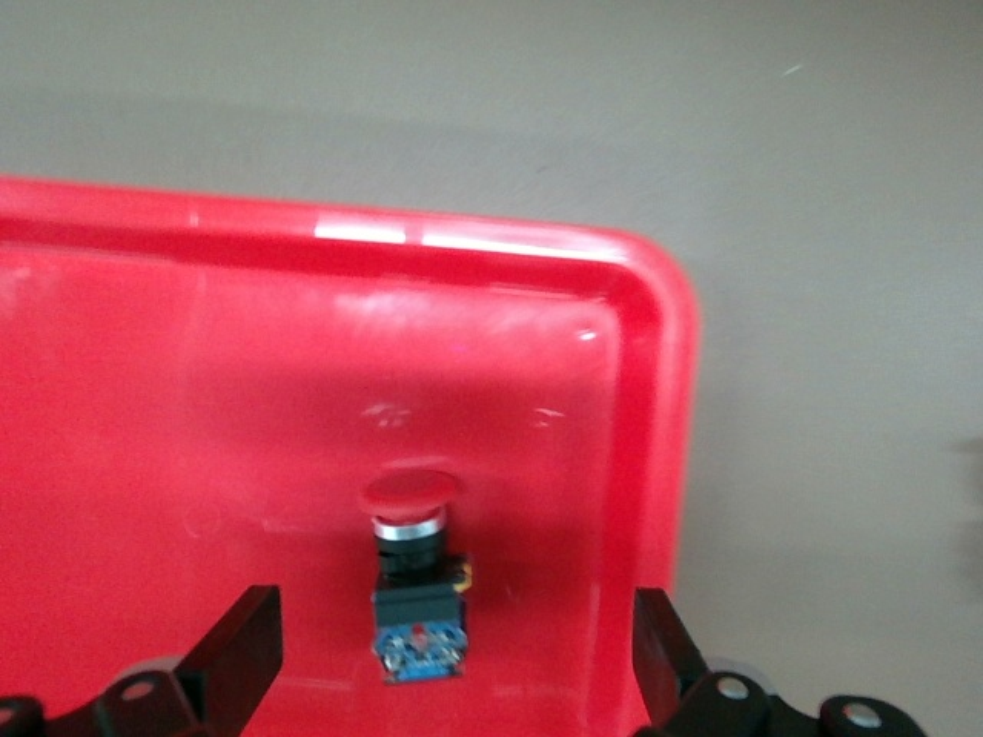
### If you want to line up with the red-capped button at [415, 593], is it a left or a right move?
left

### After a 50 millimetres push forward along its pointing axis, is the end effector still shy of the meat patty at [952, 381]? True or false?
not in frame

